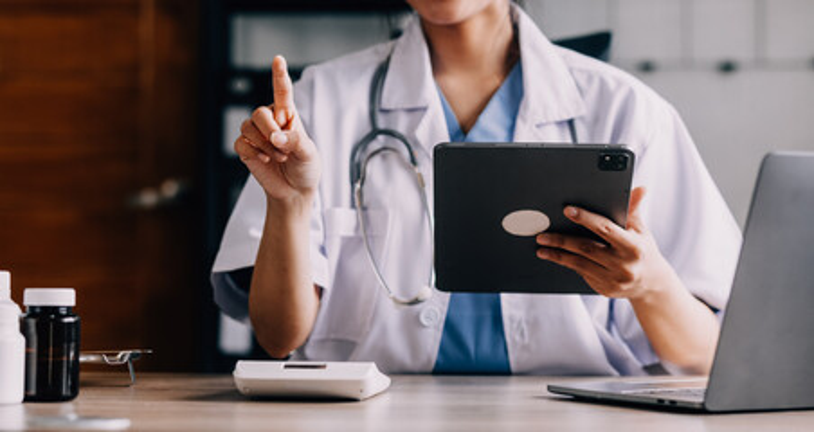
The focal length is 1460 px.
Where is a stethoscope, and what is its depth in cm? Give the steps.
Location: (409, 164)
Edges: (382, 62), (406, 305)
Size in the image = √((406 - 382)² + (305 - 62)²) = 244 px
Physical size ≈ 34.8 cm
Depth = focal length × physical size / size in the image = 1460 × 34.8 / 244 = 208.2 cm
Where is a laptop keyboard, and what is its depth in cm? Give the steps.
Location: (672, 393)
Edges: (625, 391), (705, 393)
Size in the image = √((705 - 625)² + (393 - 391)²) = 80 px
Physical size ≈ 8.0 cm
Depth = focal length × physical size / size in the image = 1460 × 8.0 / 80 = 146.0 cm
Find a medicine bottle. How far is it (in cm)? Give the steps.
Location: (51, 344)
Edges: (49, 288), (53, 400)
Size in the image = √((53 - 49)² + (400 - 288)²) = 112 px
Physical size ≈ 11.1 cm
Depth = focal length × physical size / size in the image = 1460 × 11.1 / 112 = 144.7 cm
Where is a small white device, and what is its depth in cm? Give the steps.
Location: (310, 380)
Edges: (235, 378), (389, 380)
Size in the image = √((389 - 235)² + (380 - 378)²) = 154 px
Physical size ≈ 15.5 cm
Depth = focal length × physical size / size in the image = 1460 × 15.5 / 154 = 146.9 cm
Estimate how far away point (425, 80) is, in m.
2.119
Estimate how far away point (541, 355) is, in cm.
200.3
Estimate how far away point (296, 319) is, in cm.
200.2
